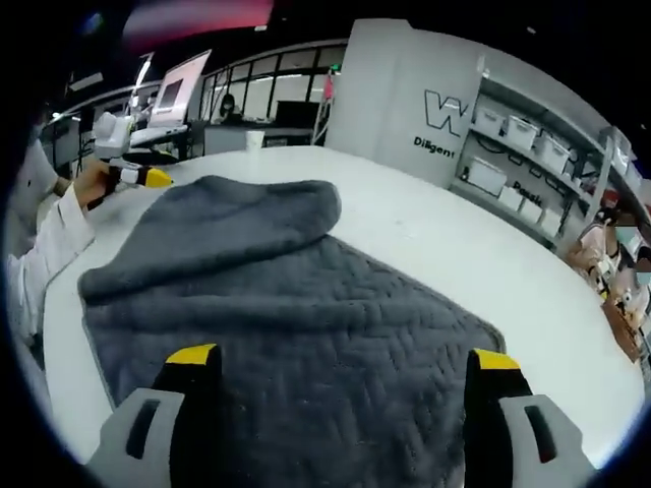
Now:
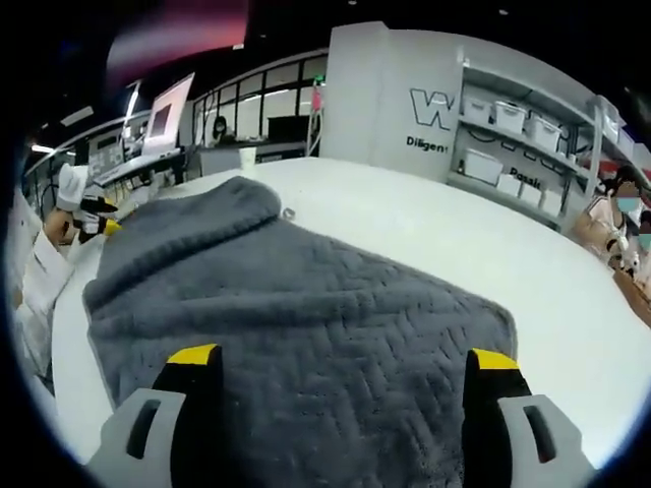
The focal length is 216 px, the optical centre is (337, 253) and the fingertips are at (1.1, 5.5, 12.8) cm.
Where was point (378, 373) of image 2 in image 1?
[379, 384]
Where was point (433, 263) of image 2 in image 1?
[436, 277]
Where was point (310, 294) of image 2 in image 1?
[318, 301]
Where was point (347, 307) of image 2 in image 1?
[354, 318]
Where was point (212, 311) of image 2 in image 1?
[216, 310]
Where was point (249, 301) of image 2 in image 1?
[255, 303]
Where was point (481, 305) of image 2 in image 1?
[477, 325]
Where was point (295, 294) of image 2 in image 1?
[302, 299]
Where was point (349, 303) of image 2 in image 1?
[356, 314]
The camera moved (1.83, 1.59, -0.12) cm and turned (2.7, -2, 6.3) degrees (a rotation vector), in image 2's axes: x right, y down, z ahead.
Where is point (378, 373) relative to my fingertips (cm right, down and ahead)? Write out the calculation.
Same point in image 1: (379, 384)
Lens distortion: too large to triangulate
Estimated depth ≈ 13.5 cm
Right of the camera ≈ 3.0 cm
Down from the camera ≈ 8.5 cm
Offset = (right, down, depth) - fingertips = (3.0, 8.5, 13.5) - (1.1, 5.5, 12.8) = (1.9, 3.0, 0.7) cm
Is that point where the fingertips would close? no
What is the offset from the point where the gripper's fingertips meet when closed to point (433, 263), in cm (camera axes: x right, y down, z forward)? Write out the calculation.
Same point in image 1: (436, 277)
Lens distortion: small
Without the rotation = (436, 277) rotated by (-2.7, 2, -6.3) degrees = (448, 276)
Parallax in x = 448 - 433 = 15 px
Pixels from centre = 448 - 337 = 111 px
Depth = (focal length · move right - pixels from centre · move ahead) / parallax = (216 · 1.83 - 111 · (-0.12)) / 15 = (395.28 - (-13.32)) / 15 = 408.6 / 15 = 27.2 cm
Right of the camera ≈ 13.1 cm
Down from the camera ≈ 1.4 cm
Offset = (right, down, depth) - fingertips = (13.1, 1.4, 27.2) - (1.1, 5.5, 12.8) = (12.0, -4.1, 14.4) cm
Is that point where the fingertips would close? no
